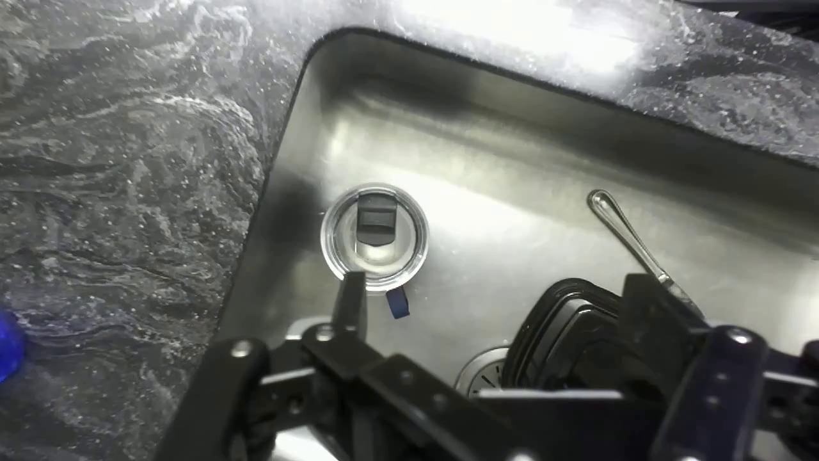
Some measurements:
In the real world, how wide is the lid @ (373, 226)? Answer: Approximately 85 millimetres
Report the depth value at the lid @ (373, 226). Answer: Approximately 380 millimetres
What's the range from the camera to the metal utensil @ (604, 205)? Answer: Approximately 476 millimetres
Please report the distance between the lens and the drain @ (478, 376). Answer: Approximately 485 millimetres
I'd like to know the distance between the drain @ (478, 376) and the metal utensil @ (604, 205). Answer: Approximately 217 millimetres
